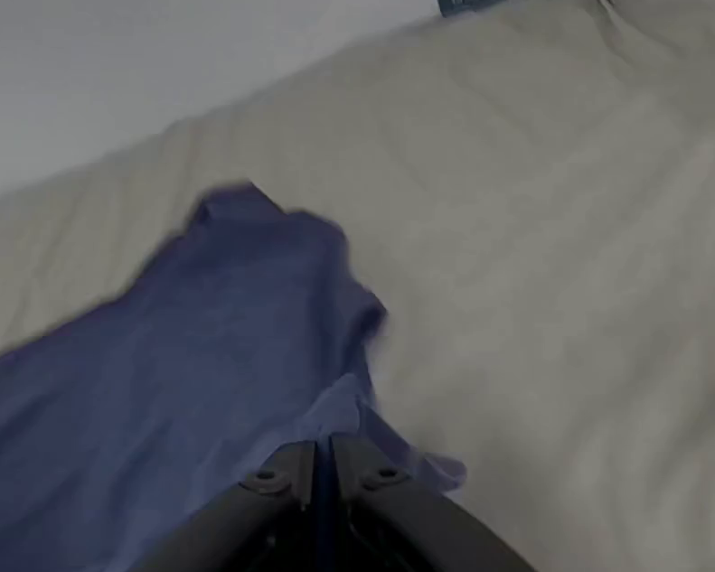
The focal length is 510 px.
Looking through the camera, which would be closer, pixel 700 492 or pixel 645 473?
pixel 700 492

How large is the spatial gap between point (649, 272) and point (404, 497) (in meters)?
0.338

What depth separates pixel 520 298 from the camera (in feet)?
1.218

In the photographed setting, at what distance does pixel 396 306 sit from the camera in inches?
15.90

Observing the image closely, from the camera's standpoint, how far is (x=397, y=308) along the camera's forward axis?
1.317 feet

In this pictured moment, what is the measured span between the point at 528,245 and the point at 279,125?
1.671 ft

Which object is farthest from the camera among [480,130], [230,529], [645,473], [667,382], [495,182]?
[480,130]

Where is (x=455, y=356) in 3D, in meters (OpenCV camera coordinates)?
(0.067, 0.049, 0.351)

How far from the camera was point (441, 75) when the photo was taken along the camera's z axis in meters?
0.731

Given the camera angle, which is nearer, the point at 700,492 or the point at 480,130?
the point at 700,492

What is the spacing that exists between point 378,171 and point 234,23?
693 mm

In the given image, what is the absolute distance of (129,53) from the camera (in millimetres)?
996

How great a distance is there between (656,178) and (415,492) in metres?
0.436

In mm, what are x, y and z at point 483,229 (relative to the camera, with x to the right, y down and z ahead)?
(110, -48, 439)

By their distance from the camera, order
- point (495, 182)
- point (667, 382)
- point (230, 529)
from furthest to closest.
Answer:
point (495, 182)
point (667, 382)
point (230, 529)

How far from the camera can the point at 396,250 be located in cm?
45.3

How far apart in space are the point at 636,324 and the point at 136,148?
97.0cm

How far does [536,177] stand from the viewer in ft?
1.535

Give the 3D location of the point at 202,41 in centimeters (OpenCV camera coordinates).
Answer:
(-34.3, -53.9, 101.7)

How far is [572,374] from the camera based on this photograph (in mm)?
311

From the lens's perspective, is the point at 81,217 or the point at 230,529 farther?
the point at 81,217

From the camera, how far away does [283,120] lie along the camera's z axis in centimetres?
79.1

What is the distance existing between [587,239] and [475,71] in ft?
1.367
